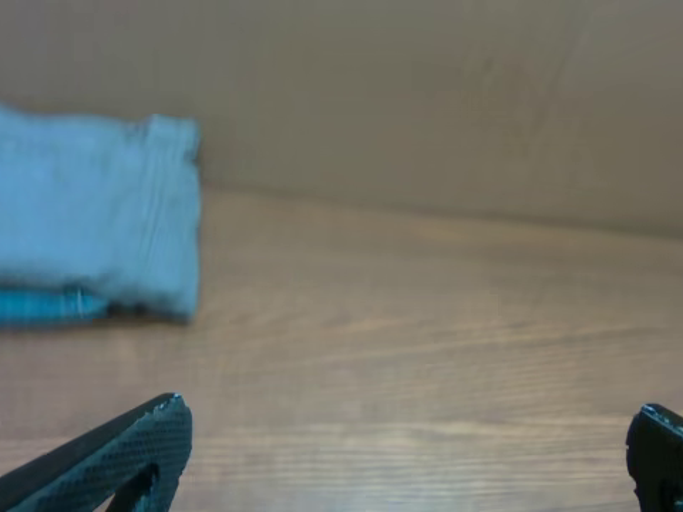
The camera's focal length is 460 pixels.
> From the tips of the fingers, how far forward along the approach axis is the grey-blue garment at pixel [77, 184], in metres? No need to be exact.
0.29 m
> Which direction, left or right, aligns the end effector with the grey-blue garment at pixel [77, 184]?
left
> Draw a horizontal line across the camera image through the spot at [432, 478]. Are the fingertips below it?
no
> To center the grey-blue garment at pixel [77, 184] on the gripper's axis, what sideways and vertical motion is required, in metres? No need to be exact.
0.27 m left and 0.04 m down
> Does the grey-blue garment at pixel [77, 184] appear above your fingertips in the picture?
yes
